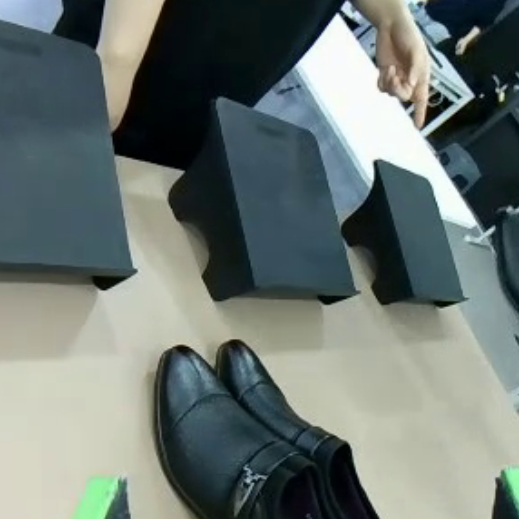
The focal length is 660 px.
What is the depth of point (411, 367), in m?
1.013
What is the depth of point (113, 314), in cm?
61.6
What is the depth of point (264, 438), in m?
0.562
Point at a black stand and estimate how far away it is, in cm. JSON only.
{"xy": [396, 224], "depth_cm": 105.5}
